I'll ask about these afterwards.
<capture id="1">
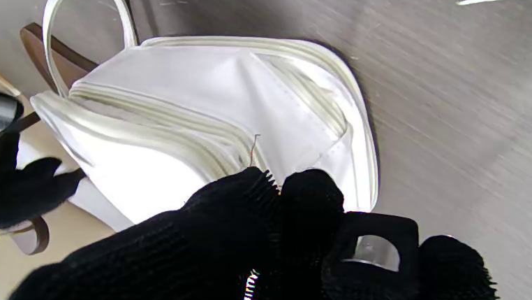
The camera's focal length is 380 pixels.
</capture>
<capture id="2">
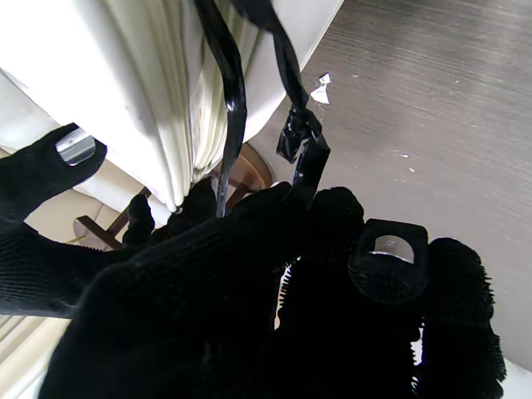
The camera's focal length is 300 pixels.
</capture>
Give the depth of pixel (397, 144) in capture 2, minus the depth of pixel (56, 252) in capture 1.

-15.1 inches.

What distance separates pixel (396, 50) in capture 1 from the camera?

Roughly 7.7 inches.

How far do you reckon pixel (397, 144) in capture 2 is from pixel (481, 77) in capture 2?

Roughly 2.7 inches.

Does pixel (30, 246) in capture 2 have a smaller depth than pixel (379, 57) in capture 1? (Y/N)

Y.

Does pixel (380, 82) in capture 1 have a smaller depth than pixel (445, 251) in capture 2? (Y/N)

N.

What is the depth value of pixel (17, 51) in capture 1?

Roughly 24.7 inches.

